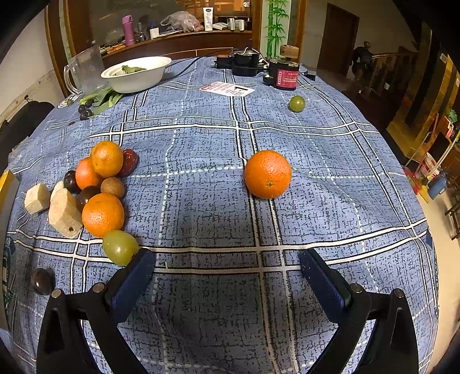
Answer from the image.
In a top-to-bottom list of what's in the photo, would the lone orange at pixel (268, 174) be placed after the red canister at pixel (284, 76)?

yes

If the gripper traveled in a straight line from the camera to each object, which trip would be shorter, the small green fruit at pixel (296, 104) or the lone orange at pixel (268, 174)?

the lone orange

